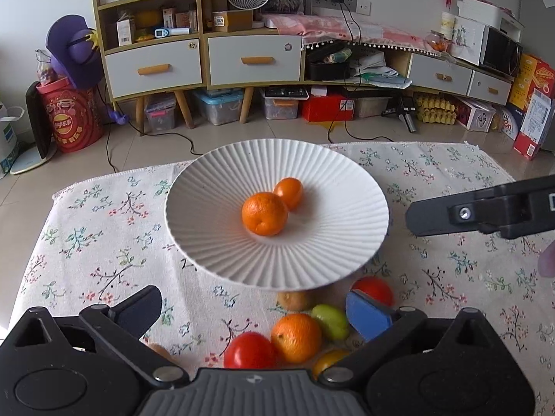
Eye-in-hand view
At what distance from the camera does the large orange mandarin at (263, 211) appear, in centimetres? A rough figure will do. 25 cm
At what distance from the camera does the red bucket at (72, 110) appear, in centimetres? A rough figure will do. 95 cm
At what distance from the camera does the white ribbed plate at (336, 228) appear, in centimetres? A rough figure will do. 26 cm
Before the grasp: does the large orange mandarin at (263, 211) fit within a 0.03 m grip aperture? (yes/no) No
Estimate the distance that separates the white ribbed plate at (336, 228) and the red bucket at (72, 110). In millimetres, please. 1180 mm
